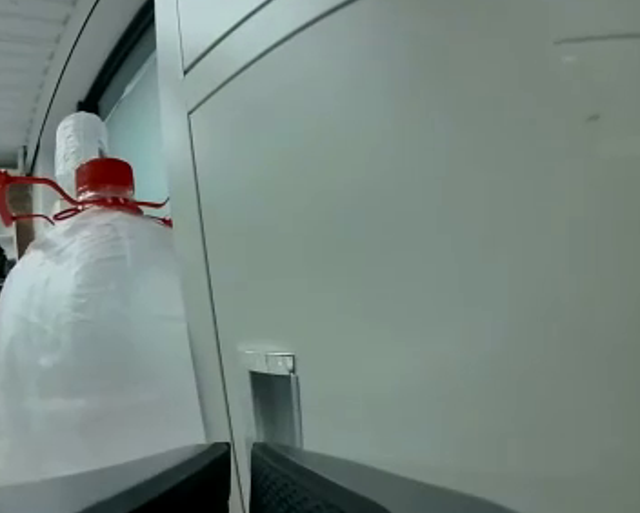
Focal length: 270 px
the small latch plate at column 273, row 392 distance to camera:
13cm
the point at column 91, row 437 distance to camera:
12cm
the point at column 110, row 142 distance to camera:
188cm
the point at column 326, row 297 distance to camera:
12cm
the point at column 477, row 432 distance to camera:
9cm
